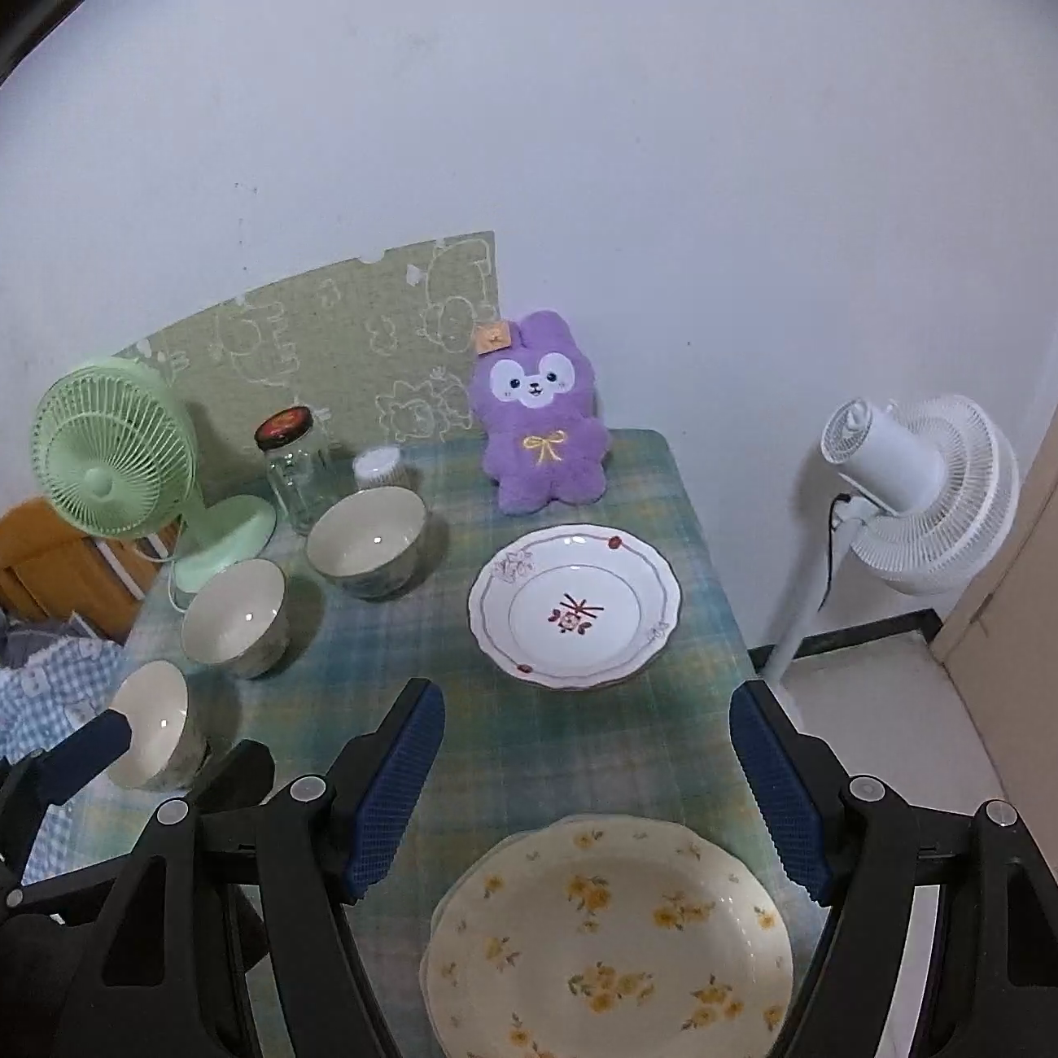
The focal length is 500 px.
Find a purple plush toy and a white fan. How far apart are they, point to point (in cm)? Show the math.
Purple plush toy: pixel (532, 391), depth ≈ 50.2 cm
White fan: pixel (935, 472), depth ≈ 52.2 cm
Offset across the image ≈ 50.5 cm
Depth offset = 52.2 − 50.2 = 2.0 cm
Total distance = √(offset across the image² + depth offset²) = √(50.5² + 2.0²) = 50.5 cm
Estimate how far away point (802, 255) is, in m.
0.509
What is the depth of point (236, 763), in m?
0.110
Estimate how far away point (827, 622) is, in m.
1.133
